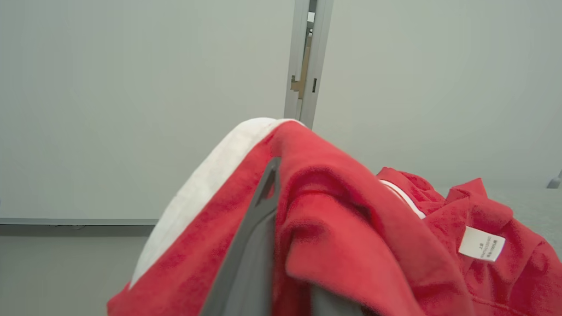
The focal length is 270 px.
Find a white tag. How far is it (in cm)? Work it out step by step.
Position in the image: (481, 244)
Edge pixels: (462, 239), (501, 251)
Apparent span = sqrt((501 - 462)**2 + (251 - 239)**2) = 41 px
Actual span ~ 3.7 cm
Distance from the camera = focal length * actual span / apparent span = 270 * 3.7 / 41 = 24.4 cm
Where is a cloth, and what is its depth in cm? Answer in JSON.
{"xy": [520, 285], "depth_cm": 25.2}
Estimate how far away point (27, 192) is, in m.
0.682
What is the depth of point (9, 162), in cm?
64.2
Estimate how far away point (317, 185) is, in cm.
8.1
